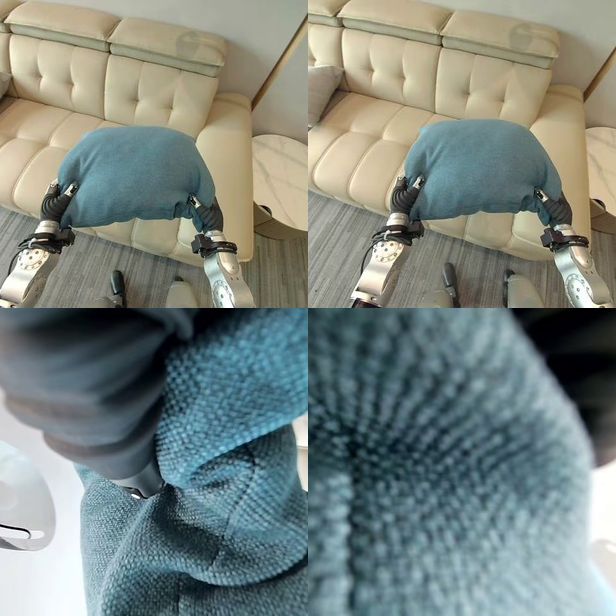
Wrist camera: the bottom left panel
distance from camera to the point at [77, 322]?
(1) 64 mm
(2) 45 mm
2
distance from the point at [99, 499] to the point at [269, 525]?
(1) 123 mm
(2) 34 mm
(3) 80 mm
(4) 52 mm
3
Need depth of the point at [269, 525] from the camera.
(1) 67 mm
(2) 118 mm
1
Give me the depth of the point at [17, 357].
(1) 45 mm
(2) 28 mm
1
What is the depth value of the point at [256, 434]?
(1) 123 mm
(2) 61 mm
(3) 43 mm
(4) 87 mm
2
how much deeper in the frame is the point at [99, 499] than the point at [305, 516]
(1) 70 mm
(2) 14 mm
(3) 24 mm
(4) 41 mm
4
